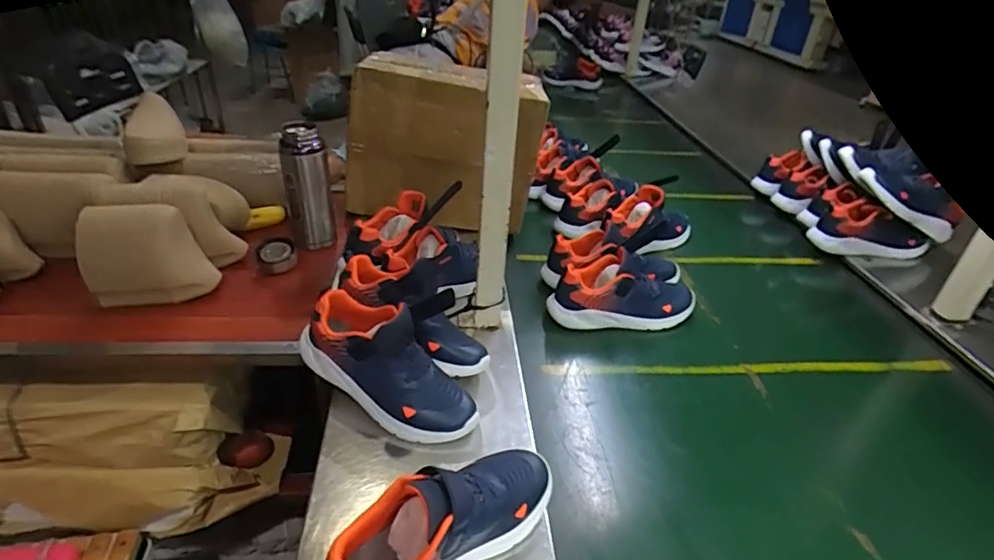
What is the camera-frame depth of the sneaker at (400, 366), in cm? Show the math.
Edges: (316, 303), (472, 430)
Real span parallel to the image plane ≈ 25.7 cm
Apparent span = sqrt((472 - 316)^2 + (430 - 303)^2) = 201 px
Focal length ≈ 540 px
Depth = focal length * real span / apparent span = 540 * 25.7 / 201 = 69.0 cm
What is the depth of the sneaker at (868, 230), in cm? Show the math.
Edges: (806, 231), (930, 240)
Real span parallel to the image plane ≈ 27.8 cm
Apparent span = sqrt((930 - 806)^2 + (240 - 231)^2) = 124 px
Depth = focal length * real span / apparent span = 540 * 27.8 / 124 = 121.1 cm
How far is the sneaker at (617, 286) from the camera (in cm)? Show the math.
Edges: (546, 299), (695, 302)
Real span parallel to the image plane ≈ 26.5 cm
Apparent span = sqrt((695 - 546)^2 + (302 - 299)^2) = 149 px
Depth = focal length * real span / apparent span = 540 * 26.5 / 149 = 96.0 cm
